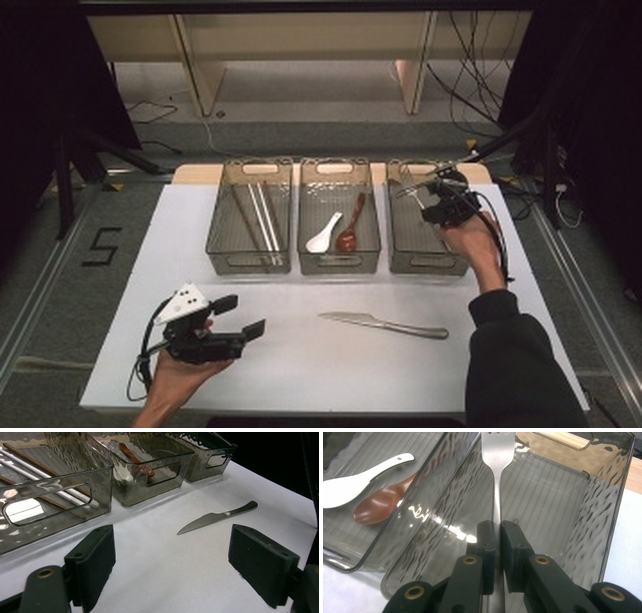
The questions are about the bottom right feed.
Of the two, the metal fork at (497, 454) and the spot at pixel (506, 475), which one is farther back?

The spot at pixel (506, 475).

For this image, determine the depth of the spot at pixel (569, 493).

24.1 centimeters.

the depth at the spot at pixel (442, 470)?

19.6 centimeters.

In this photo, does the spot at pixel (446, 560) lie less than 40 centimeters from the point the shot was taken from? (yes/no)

Yes.

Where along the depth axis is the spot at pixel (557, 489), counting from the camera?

24.2 centimeters.

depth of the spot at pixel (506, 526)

9.1 centimeters.

